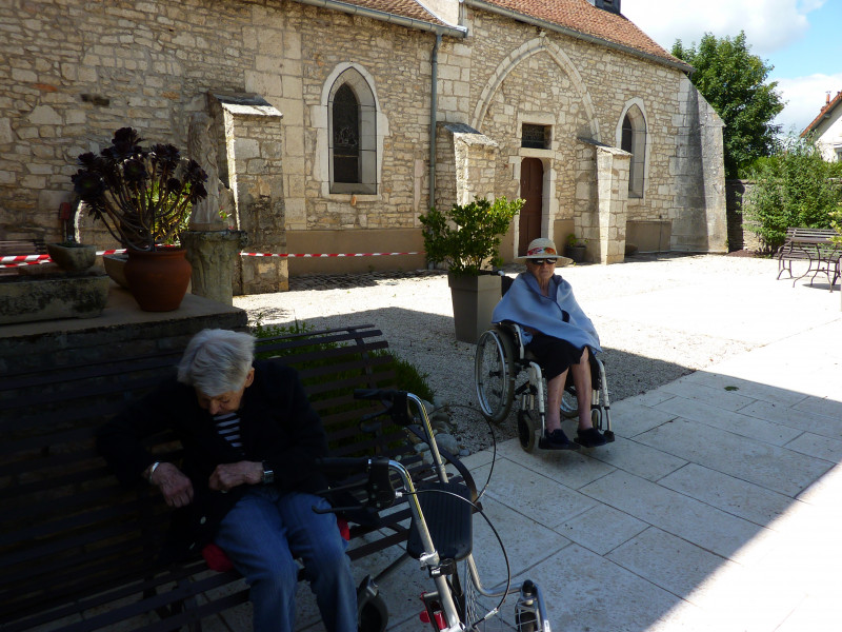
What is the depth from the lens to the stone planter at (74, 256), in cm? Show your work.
Edge pixels: (49, 254), (96, 255)
Physical size across the line of sight ≈ 27.7 cm
Apparent size = sqrt((96 - 49)^2 + (255 - 254)^2) = 47 px
Focal length ≈ 600 px
Depth = focal length * physical size / apparent size = 600 * 27.7 / 47 = 353.6 cm
